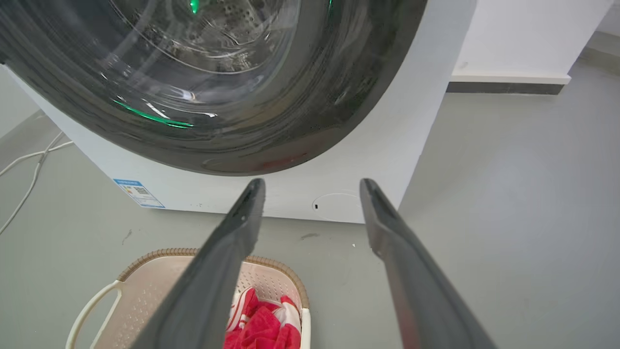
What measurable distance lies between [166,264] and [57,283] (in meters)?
0.383

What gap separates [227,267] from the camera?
7.7 centimetres

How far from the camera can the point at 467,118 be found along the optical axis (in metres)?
0.792

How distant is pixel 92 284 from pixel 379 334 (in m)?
0.624

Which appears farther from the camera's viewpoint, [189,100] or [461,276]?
[461,276]

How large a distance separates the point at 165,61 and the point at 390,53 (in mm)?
300

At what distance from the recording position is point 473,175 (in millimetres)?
633

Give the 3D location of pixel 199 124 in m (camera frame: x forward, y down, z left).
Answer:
(0.337, -0.066, 0.152)

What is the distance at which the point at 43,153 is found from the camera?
0.880 m

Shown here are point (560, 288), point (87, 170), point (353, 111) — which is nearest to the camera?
point (353, 111)

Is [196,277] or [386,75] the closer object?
[196,277]

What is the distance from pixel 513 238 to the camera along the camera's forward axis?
50.9cm

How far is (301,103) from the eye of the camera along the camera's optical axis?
0.912ft

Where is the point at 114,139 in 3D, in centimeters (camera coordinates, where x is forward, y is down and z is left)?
(36.3, -4.8, 29.8)

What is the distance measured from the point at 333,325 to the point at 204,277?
0.446 m

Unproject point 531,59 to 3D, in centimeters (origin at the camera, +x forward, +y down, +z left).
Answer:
(77.0, -37.0, -74.2)

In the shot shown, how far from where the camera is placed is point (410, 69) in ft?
0.855

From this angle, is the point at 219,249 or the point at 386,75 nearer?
the point at 219,249

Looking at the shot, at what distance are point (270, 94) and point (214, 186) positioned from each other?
0.279m

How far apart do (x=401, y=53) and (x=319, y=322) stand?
44.8cm

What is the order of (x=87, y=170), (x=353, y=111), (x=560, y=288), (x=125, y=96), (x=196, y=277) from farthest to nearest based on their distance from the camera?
(x=87, y=170) → (x=560, y=288) → (x=125, y=96) → (x=353, y=111) → (x=196, y=277)

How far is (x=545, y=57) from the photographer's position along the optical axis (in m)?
0.758

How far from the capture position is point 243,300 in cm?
41.7
